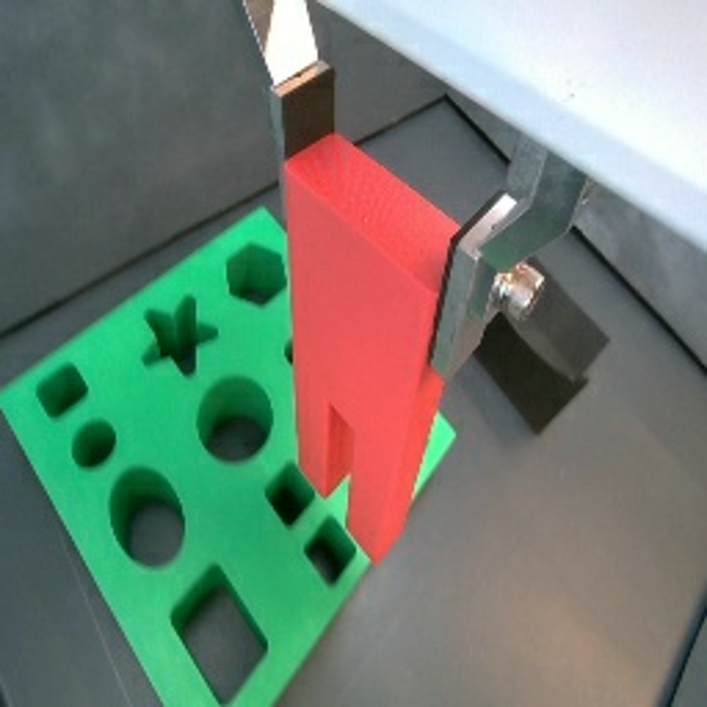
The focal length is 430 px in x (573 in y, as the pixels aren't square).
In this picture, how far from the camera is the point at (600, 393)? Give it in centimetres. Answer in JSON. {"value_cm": 44.4}
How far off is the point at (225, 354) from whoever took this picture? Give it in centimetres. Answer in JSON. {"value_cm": 32.6}
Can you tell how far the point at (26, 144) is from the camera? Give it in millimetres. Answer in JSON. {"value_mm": 345}
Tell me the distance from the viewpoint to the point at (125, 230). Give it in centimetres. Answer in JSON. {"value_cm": 39.6}
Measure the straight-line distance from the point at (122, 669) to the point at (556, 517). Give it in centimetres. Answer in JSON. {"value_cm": 34.6}
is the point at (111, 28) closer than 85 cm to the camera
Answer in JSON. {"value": true}
